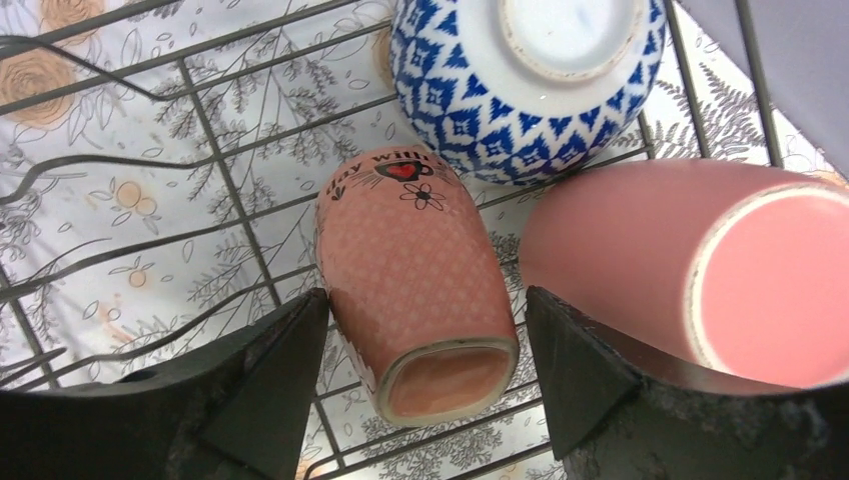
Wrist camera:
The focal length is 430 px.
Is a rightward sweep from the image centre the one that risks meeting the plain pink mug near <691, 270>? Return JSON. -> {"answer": "yes"}
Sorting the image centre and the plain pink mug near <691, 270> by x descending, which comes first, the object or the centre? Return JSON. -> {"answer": "the object"}
